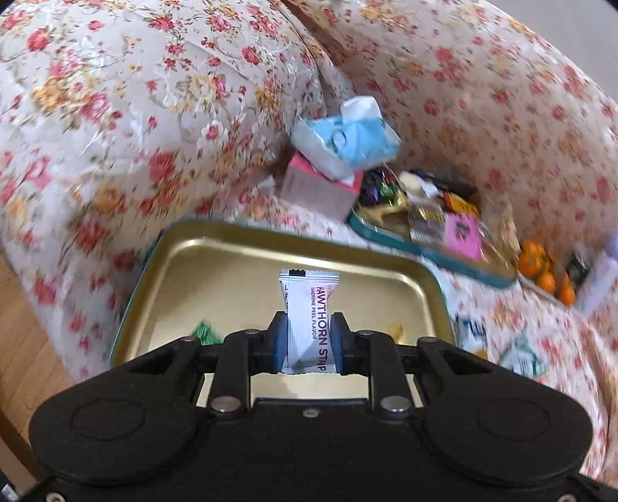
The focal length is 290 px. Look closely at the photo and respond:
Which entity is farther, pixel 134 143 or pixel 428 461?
pixel 134 143

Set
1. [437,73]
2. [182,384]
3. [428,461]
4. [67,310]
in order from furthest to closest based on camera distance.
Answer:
[437,73], [67,310], [182,384], [428,461]

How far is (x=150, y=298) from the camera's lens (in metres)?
0.237

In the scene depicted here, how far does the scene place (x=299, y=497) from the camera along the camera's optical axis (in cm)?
3.5

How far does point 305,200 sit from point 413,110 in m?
0.235

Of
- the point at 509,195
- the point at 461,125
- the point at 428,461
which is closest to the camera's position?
the point at 428,461

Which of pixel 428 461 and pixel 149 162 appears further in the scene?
pixel 149 162

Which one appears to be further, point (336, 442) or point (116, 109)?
point (116, 109)

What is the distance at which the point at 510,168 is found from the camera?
403mm

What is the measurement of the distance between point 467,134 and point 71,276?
0.532 metres

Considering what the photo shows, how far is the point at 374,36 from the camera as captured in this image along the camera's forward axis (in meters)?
0.319

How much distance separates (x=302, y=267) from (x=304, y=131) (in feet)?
0.554

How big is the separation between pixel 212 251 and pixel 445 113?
0.391 m

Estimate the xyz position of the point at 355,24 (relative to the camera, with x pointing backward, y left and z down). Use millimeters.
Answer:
(-311, -61, -324)

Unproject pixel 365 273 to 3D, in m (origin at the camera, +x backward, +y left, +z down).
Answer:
(-0.335, -0.063, 0.026)

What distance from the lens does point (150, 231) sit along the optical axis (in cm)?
22.8

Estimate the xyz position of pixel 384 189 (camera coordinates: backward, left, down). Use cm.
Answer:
(-39.4, -10.3, -8.9)

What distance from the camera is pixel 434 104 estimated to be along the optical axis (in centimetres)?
37.4

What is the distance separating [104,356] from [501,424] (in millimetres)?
269

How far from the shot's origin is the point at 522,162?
38.1 centimetres

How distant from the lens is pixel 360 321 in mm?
291

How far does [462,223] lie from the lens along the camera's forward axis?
38.7 cm

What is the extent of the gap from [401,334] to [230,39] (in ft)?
1.193
